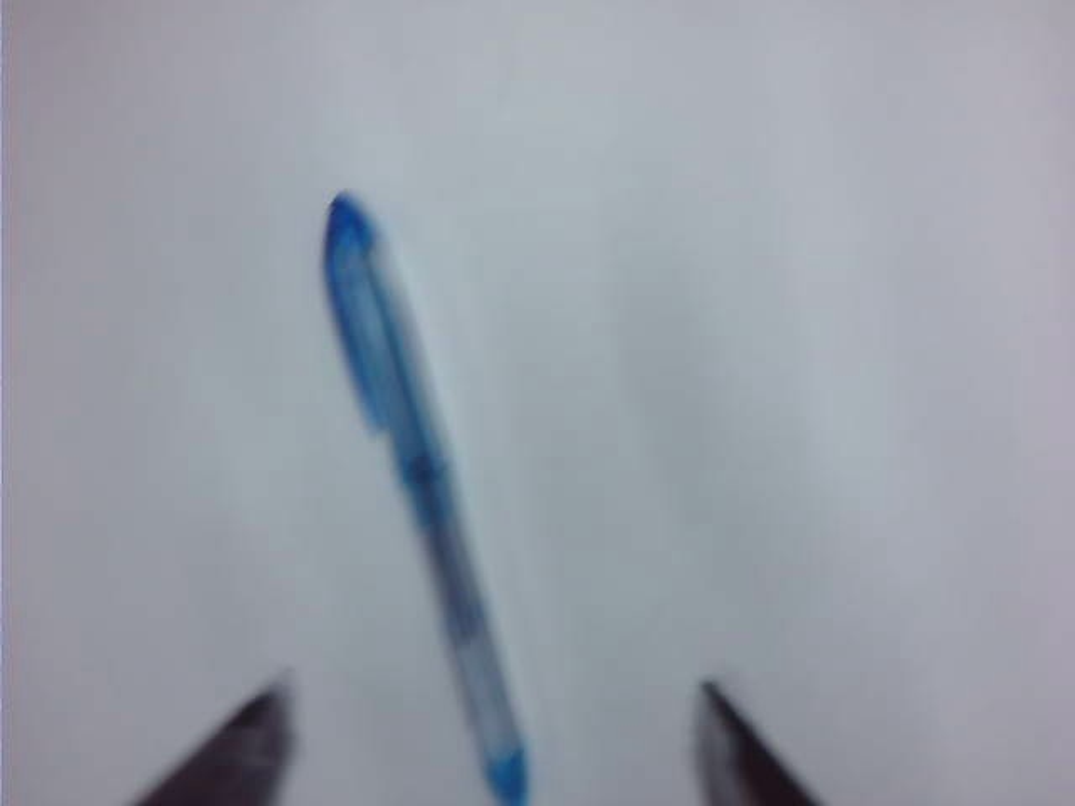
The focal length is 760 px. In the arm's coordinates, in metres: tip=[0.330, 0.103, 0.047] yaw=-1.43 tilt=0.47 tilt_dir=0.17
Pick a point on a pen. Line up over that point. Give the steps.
Pen: pixel (417, 477)
Where the gripper would land: (523, 519)
Error right in the image ≈ -0.026 m
Error up in the image ≈ 0.011 m
Image right, in the arm's axes = (cos(yaw), sin(yaw)) = (cos(-1.43), sin(-1.43)) = (0.140, -0.990)
Image up, in the arm's axes = (-sin(yaw), cos(yaw)) = (0.990, 0.140)
Move = error right × image right + error up × image up = -0.026 × (0.140, -0.990) + 0.011 × (0.990, 0.140) = (0.007, 0.027) m
Goal = tip + move = (0.330, 0.103) + (0.007, 0.027) = (0.337, 0.130) m
Length of the move = √(0.007² + 0.027²) = 0.028 m
Lined up before the move (within 0.02 m)? 0.028 ≥ 0.02, so no
